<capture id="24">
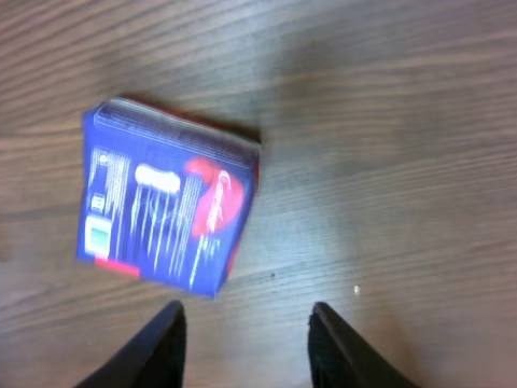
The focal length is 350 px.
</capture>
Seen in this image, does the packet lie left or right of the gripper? left
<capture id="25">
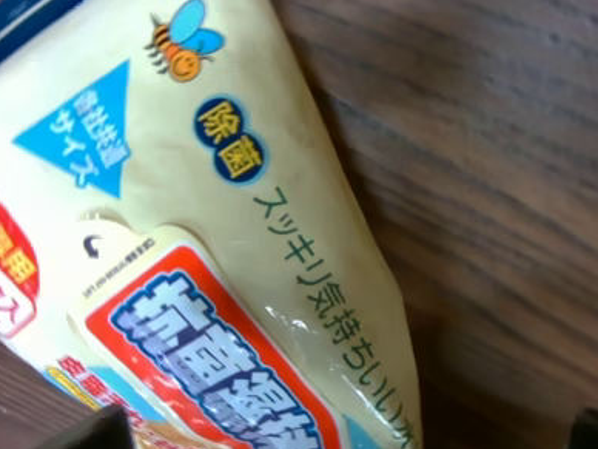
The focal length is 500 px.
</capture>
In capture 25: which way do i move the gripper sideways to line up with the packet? left
